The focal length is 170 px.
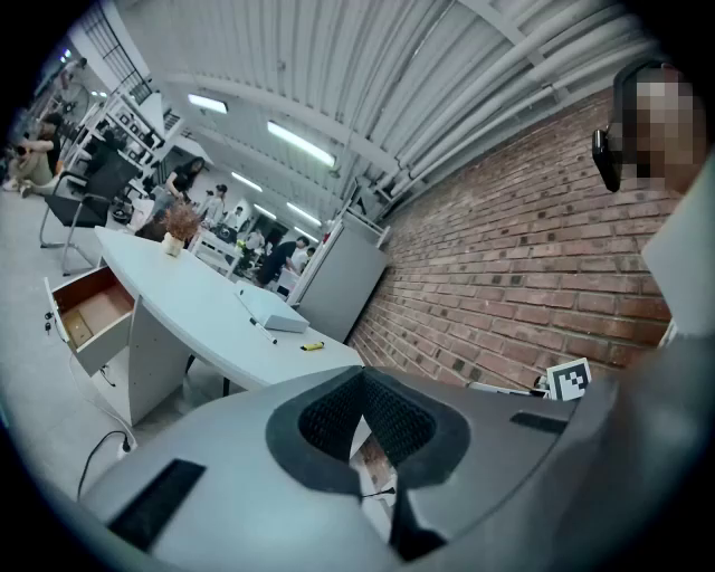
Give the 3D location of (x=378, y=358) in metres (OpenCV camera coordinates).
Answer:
(0.113, 0.467, 1.010)

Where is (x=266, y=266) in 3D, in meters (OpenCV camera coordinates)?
(-1.749, -0.327, 2.921)

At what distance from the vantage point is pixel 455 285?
30.39 inches

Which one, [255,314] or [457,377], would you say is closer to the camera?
[457,377]

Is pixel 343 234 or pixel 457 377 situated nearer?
pixel 457 377

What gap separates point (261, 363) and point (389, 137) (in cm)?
261.2

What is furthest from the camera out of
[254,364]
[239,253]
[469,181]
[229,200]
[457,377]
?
[229,200]

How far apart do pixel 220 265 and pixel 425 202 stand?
2.580 m

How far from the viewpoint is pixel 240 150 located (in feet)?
10.212

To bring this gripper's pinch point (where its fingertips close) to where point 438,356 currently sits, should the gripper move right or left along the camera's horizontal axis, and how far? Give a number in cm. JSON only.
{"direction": "right", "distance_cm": 32.1}

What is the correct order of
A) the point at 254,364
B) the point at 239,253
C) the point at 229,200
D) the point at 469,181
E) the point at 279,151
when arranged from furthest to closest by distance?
1. the point at 229,200
2. the point at 279,151
3. the point at 239,253
4. the point at 469,181
5. the point at 254,364

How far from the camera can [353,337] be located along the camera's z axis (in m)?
1.497

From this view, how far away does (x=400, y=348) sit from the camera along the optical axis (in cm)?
89.0

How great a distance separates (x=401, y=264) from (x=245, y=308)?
120.6 centimetres

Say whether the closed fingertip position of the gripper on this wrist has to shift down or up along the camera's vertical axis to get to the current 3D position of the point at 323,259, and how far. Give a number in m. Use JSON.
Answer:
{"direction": "up", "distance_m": 0.254}

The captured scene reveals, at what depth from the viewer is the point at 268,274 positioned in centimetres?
293.1

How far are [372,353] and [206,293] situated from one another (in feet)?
3.229

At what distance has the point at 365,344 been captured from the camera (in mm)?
1236

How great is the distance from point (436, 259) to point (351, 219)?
138.7 cm

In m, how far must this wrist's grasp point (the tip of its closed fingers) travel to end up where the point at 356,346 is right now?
1.321

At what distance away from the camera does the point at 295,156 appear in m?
2.982

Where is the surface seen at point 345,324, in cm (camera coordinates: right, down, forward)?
(-12.6, 35.7, 145.6)

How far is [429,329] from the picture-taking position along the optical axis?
2.551ft

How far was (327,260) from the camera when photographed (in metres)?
1.383

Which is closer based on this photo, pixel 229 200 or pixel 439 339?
pixel 439 339

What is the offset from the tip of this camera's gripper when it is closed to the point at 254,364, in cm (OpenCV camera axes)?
(-27.2, 14.9, 24.9)

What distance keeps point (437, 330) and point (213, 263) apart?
8.044ft
